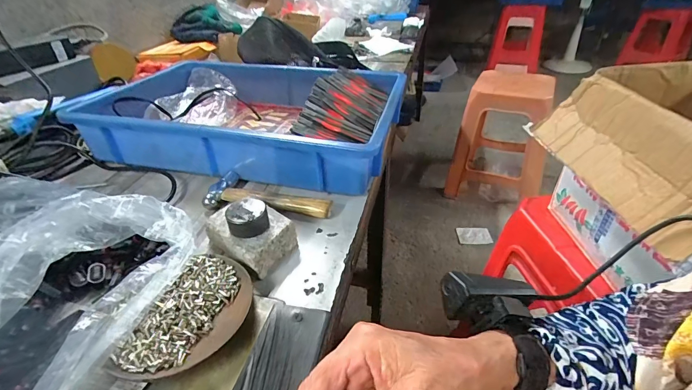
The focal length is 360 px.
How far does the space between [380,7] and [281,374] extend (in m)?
1.620

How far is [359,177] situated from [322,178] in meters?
0.046

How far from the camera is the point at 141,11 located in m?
0.844

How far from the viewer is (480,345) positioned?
221mm

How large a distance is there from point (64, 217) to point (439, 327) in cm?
96.0

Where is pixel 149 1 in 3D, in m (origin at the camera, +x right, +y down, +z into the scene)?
(-0.474, -0.468, 0.866)

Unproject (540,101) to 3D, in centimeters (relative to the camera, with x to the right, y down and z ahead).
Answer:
(69.6, -33.5, 125.3)

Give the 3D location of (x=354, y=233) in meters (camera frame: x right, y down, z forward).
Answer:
(0.009, 0.042, 0.387)

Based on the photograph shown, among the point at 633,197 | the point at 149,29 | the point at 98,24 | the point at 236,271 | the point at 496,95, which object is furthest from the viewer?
the point at 496,95

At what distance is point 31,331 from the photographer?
0.283 m

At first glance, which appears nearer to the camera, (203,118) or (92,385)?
(92,385)

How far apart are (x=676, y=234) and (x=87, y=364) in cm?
48.8

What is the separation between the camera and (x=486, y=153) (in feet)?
5.679

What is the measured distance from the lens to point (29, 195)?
36.9cm

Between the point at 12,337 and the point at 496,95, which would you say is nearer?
the point at 12,337

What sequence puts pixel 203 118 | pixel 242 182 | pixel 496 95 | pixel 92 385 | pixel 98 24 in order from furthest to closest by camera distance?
1. pixel 496 95
2. pixel 98 24
3. pixel 203 118
4. pixel 242 182
5. pixel 92 385

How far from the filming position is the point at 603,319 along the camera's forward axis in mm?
285

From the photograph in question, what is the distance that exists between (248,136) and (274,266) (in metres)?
0.157

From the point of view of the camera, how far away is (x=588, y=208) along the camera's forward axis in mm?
495

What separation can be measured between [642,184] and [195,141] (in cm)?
50.1

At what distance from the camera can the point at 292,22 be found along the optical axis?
44.82 inches

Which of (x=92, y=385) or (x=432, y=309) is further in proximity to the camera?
(x=432, y=309)

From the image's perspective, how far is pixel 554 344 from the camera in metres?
0.244
